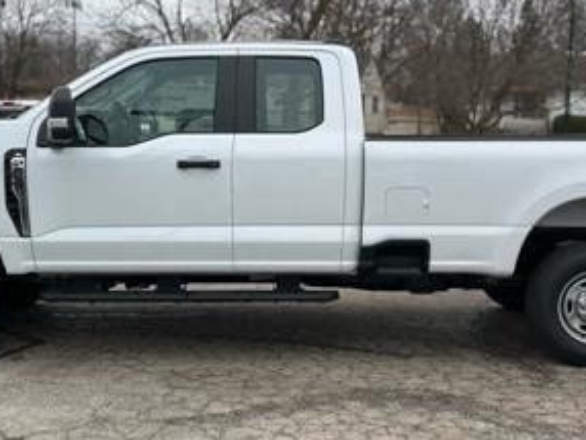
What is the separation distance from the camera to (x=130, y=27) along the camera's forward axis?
4715 centimetres

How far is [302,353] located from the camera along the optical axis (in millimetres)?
6368

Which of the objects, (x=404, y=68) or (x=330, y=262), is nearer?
(x=330, y=262)

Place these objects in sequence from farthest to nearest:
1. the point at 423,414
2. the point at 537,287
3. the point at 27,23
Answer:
1. the point at 27,23
2. the point at 537,287
3. the point at 423,414

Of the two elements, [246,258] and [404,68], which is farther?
[404,68]

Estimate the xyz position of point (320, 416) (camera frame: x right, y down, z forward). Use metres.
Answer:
(0.15, 1.06, 5.02)

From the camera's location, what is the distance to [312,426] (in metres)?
4.85

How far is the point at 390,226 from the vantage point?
587 centimetres

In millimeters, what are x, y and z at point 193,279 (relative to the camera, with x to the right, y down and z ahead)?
(-637, 381, 5988)

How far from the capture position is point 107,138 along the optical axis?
5.87 m

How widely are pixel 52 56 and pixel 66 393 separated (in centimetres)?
5438

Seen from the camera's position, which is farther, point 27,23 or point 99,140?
point 27,23

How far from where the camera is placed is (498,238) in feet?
19.3

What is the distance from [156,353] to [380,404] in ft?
5.90

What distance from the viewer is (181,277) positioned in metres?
5.98

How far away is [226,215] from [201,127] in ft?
1.90

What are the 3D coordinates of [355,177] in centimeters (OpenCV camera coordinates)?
(39, -27, 582)

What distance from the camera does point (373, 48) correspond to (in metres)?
46.7

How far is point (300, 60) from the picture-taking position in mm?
5983

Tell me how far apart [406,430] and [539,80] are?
4251cm

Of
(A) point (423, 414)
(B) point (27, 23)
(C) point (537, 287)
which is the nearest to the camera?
(A) point (423, 414)

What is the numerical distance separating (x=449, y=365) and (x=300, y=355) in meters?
1.00

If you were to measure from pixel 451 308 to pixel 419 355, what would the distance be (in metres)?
1.78
